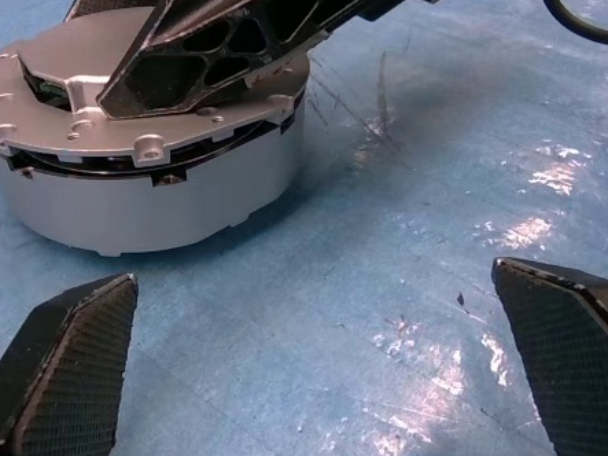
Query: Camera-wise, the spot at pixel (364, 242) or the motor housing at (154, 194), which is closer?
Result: The motor housing at (154, 194)
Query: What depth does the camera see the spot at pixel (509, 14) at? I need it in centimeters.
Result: 28.7 cm
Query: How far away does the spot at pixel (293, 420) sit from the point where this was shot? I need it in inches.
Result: 4.5 in
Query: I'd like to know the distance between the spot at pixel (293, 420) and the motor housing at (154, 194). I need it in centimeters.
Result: 5.8 cm
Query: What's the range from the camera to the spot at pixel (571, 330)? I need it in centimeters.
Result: 8.3 cm
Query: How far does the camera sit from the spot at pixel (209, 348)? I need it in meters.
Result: 0.123 m
